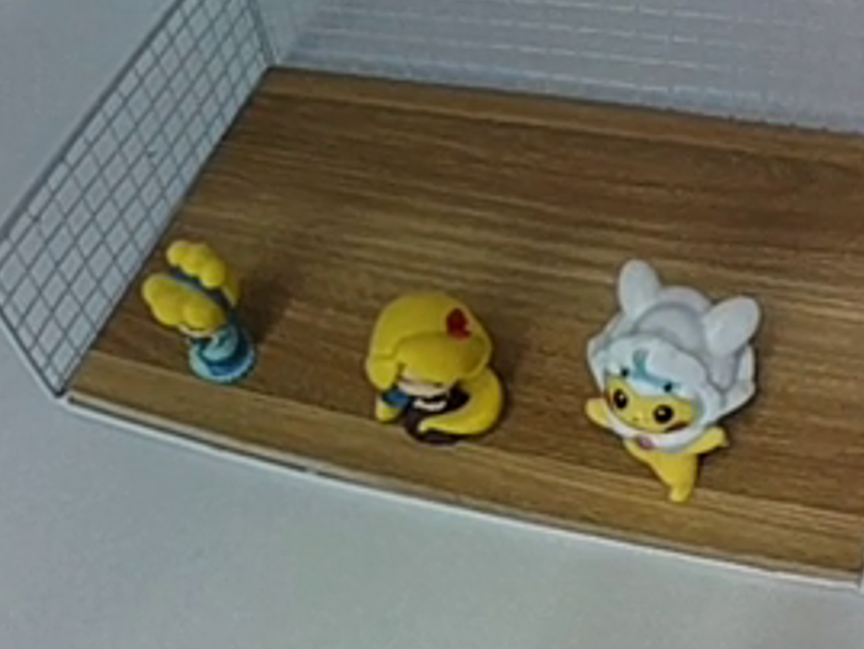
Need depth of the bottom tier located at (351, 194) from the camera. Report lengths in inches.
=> 17.7
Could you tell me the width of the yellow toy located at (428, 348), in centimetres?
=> 3.7
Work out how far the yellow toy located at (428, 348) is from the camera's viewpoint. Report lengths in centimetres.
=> 32.3
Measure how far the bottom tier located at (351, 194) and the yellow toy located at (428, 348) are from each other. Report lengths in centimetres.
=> 13.6
